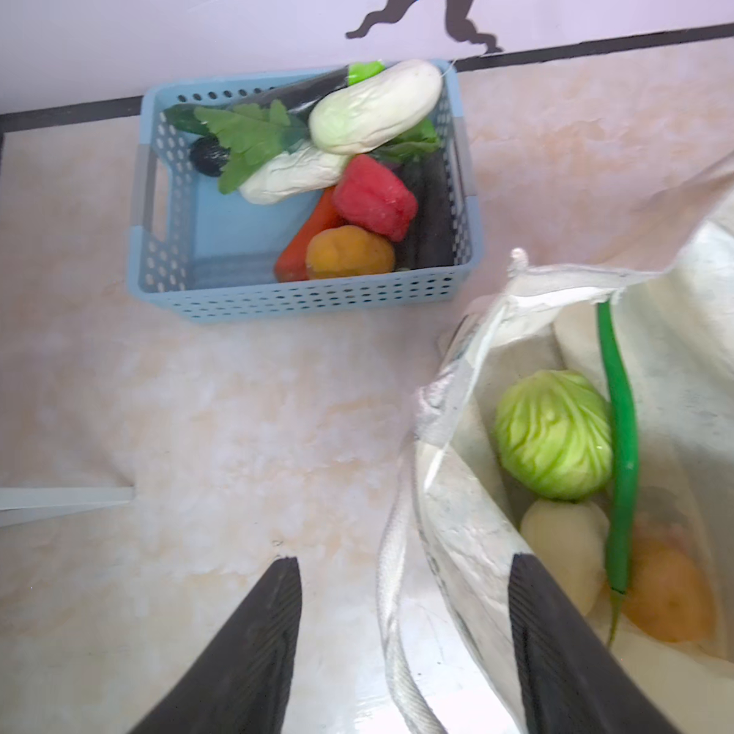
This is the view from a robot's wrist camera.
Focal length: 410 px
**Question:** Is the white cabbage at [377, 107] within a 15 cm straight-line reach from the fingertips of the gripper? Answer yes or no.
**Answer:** No.

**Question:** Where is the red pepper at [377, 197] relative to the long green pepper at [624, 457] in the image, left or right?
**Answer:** Left.

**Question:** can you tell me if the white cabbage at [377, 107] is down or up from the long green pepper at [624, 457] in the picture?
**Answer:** Up.

